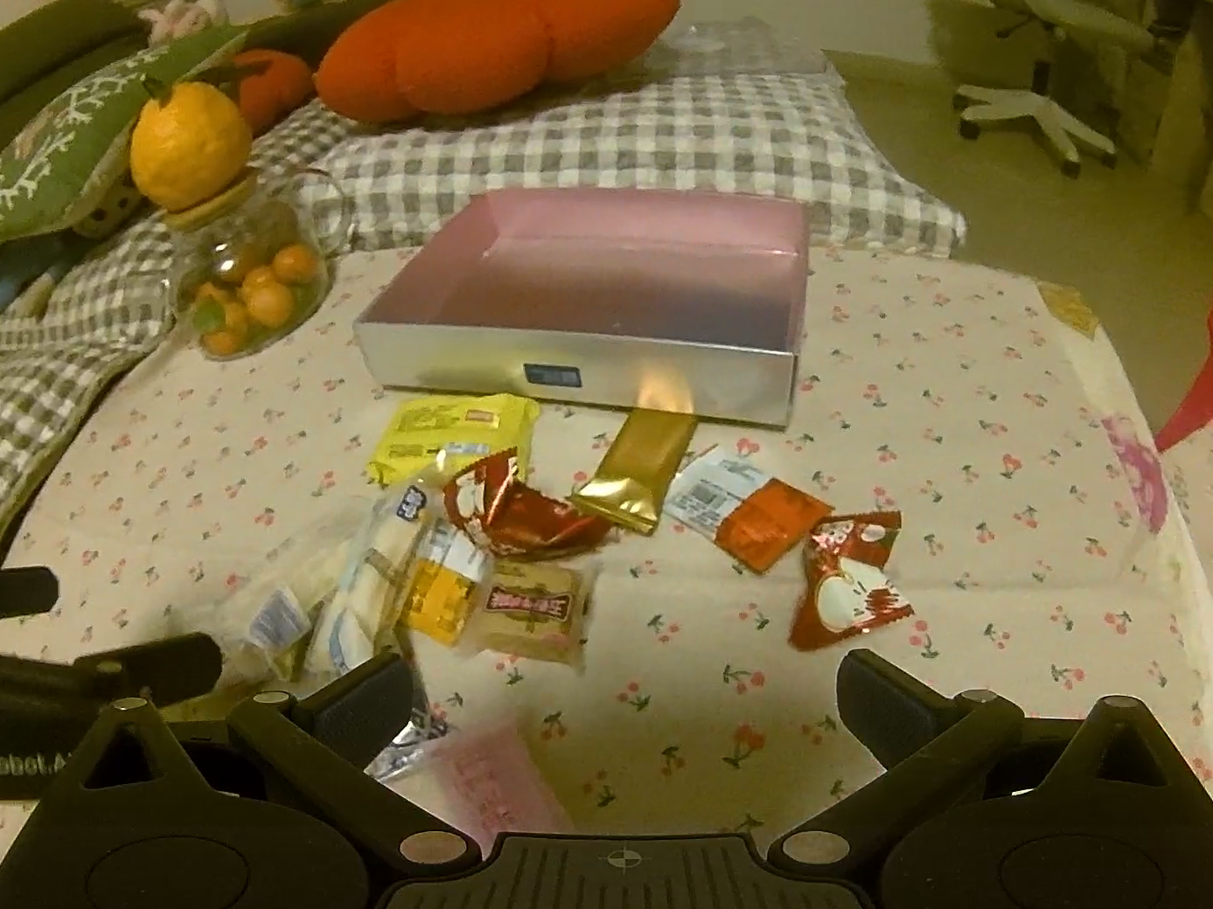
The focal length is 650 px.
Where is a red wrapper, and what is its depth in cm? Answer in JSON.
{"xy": [491, 505], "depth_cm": 26.3}
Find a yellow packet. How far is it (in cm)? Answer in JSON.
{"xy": [466, 430], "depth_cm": 33.2}
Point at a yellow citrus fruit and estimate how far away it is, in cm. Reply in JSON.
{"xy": [189, 146], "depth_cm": 32.5}
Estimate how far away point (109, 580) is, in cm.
31.4
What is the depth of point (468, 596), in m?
0.280
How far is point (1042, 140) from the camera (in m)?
1.438
